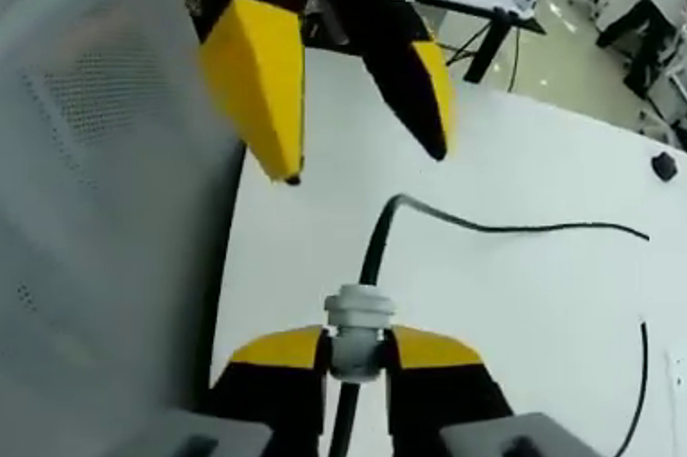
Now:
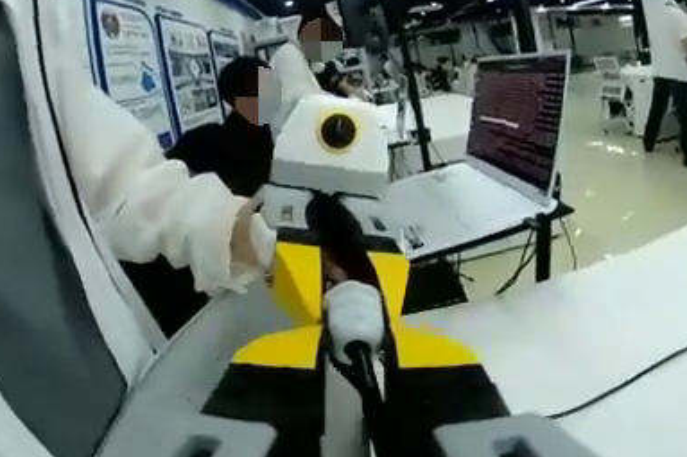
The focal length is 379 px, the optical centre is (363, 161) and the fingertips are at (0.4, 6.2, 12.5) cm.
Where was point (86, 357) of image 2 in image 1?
out of view
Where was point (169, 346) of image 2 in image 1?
[7, 6]
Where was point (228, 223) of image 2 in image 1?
out of view
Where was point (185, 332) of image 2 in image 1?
out of view
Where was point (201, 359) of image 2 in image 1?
[39, 28]
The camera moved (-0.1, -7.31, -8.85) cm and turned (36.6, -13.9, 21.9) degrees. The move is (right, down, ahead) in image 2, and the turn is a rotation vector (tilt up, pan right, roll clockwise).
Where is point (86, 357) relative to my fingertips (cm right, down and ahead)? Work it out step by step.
Same point in image 1: out of view, so can't triangulate
Depth by eye ≈ 17.3 cm
Right of the camera ≈ -18.1 cm
Down from the camera ≈ 12.9 cm
Offset = (right, down, depth) − fingertips = (-18.1, 12.9, 17.3) − (0.4, 6.2, 12.5) = (-18.5, 6.7, 4.8) cm
Between the fingers? no
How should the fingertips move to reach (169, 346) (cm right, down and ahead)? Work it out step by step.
Same point in image 1: (7, 6)
Lens distortion: too large to triangulate
Depth by eye ≈ 25.4 cm
Right of the camera ≈ -15.9 cm
Down from the camera ≈ 15.2 cm
Offset = (right, down, depth) − fingertips = (-15.9, 15.2, 25.4) − (0.4, 6.2, 12.5) = (-16.3, 9.0, 12.9) cm
Between the fingers? no
